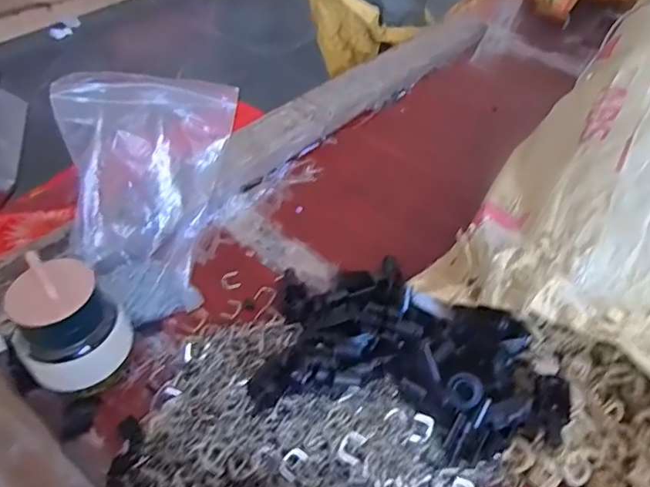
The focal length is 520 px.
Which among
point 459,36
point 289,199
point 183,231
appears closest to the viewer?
point 183,231

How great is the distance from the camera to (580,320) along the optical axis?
36.7cm

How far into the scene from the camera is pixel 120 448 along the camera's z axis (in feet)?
1.46

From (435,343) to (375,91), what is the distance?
439 millimetres

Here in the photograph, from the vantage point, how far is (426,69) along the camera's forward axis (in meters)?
0.81

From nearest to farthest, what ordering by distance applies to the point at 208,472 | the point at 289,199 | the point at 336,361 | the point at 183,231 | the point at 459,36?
the point at 208,472, the point at 336,361, the point at 183,231, the point at 289,199, the point at 459,36

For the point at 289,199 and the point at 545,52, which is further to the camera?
the point at 545,52

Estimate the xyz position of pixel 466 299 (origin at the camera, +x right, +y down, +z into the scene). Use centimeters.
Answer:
(12.1, 4.7, 44.2)

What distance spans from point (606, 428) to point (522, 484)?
84 mm

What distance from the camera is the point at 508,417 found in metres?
0.42

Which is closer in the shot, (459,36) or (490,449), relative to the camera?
(490,449)

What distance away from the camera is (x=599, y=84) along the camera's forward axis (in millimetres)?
519

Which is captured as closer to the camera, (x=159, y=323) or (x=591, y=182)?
(x=591, y=182)

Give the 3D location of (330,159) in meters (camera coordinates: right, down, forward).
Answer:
(0.008, -0.116, 0.699)

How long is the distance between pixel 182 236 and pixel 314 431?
0.751 feet

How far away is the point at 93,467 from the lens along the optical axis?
17.06 inches

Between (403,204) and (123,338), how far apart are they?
0.35m

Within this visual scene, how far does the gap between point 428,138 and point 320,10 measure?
2.710ft

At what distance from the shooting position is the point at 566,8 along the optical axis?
885 mm

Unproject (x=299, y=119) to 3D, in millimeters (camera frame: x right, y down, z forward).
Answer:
(-33, -166, 687)

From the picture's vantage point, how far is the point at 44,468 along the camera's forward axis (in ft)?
1.38

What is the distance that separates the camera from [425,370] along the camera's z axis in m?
0.43

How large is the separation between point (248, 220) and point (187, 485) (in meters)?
0.30
